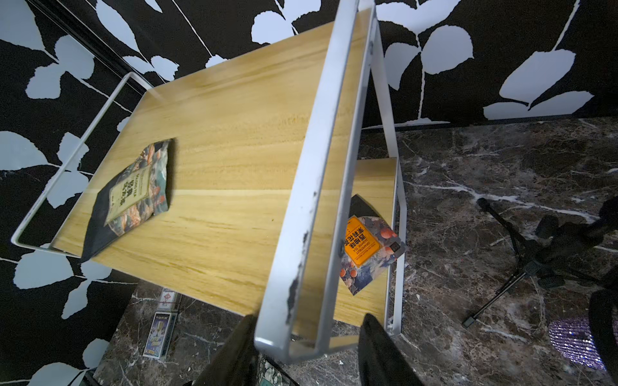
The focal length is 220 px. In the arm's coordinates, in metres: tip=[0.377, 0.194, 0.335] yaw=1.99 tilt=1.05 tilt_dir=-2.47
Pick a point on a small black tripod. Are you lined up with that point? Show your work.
Small black tripod: at (541, 260)
Spot straight below the gripper: (307, 321)
Offset right in the picture ≈ 0.193 m
Offset up in the picture ≈ 0.067 m
Picture right, in the arm's axes = (cos(yaw), sin(yaw)) = (cos(1.99), sin(1.99)) = (-0.407, 0.913)
Picture up, in the arm's axes = (-sin(yaw), cos(yaw)) = (-0.913, -0.407)
Move = offset right * picture right + offset up * picture up = 0.193 * (-0.407, 0.913) + 0.067 * (-0.913, -0.407) = (-0.140, 0.149) m
New position = tip + move = (0.377, 0.194) + (-0.140, 0.149) = (0.237, 0.343) m
Distance to move = sqrt((-0.140)^2 + 0.149^2) = 0.204 m
Lined up (within 0.02 m)? 0.204 >= 0.02, so no
